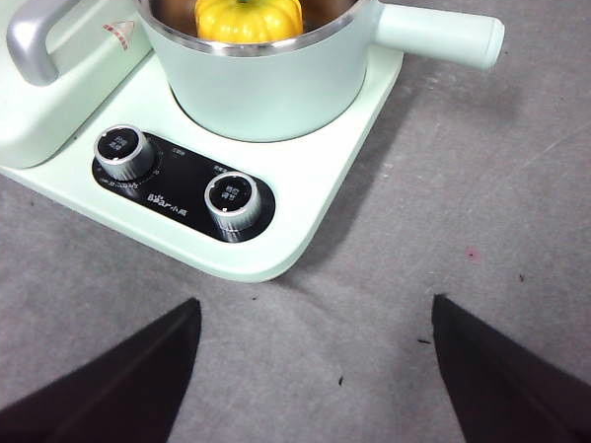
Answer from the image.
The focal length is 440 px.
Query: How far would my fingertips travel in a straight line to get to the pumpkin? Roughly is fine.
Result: About 0.26 m.
